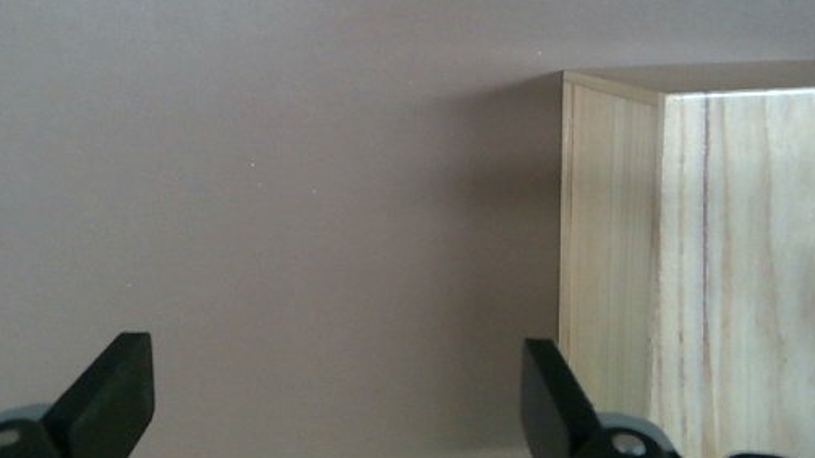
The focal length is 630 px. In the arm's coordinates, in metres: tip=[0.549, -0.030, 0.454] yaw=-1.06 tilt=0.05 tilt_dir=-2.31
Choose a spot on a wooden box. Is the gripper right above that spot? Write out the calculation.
Wooden box: pixel (726, 219)
Going straight down, the gripper lands at: (360, 138)
Offset right in the image ≈ 0.248 m
Offset up in the image ≈ -0.032 m
Image right, in the arm's axes = (cos(yaw), sin(yaw)) = (cos(-1.06), sin(-1.06)) = (0.489, -0.872)
Image up, in the arm's axes = (-sin(yaw), cos(yaw)) = (0.872, 0.489)
Move = offset right × image right + offset up × image up = 0.248 × (0.489, -0.872) + (-0.032) × (0.872, 0.489) = (0.093, -0.232) m
New position = tip + move = (0.549, -0.030) + (0.093, -0.232) = (0.642, -0.262) m
Length of the move = √(0.093² + (-0.232)²) = 0.250 m
Lined up (within 0.02 m)? 0.250 ≥ 0.02, so no
